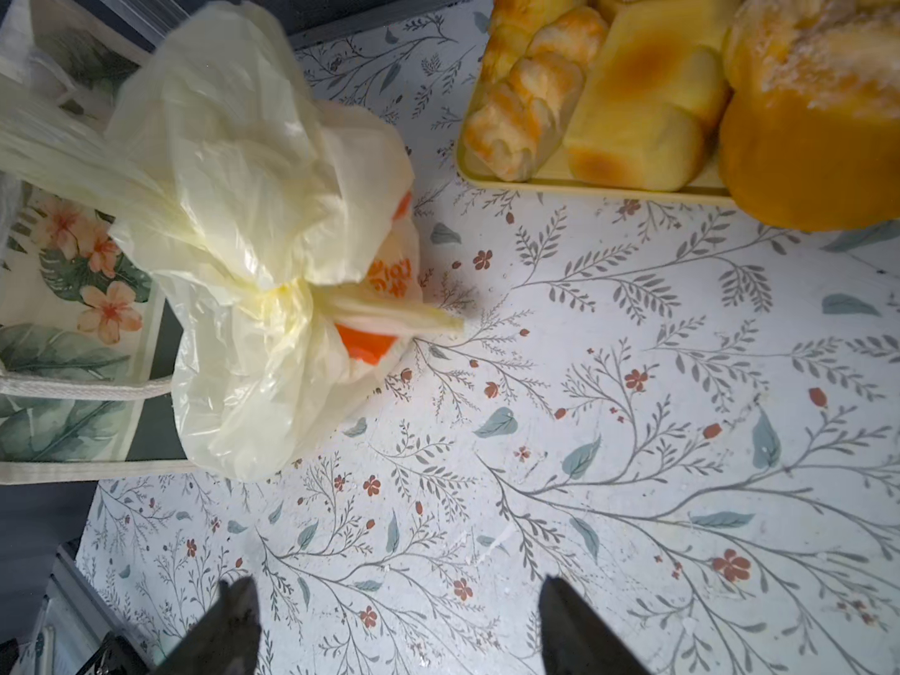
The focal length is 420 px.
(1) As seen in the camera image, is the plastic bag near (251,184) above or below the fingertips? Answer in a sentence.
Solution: In the camera image, the plastic bag near (251,184) is above the fingertips.
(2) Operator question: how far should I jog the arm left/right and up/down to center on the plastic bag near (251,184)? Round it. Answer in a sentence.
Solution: 7 cm to the left and 7 cm up should do it.
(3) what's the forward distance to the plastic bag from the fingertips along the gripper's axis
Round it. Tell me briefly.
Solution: 14 cm along the approach axis.
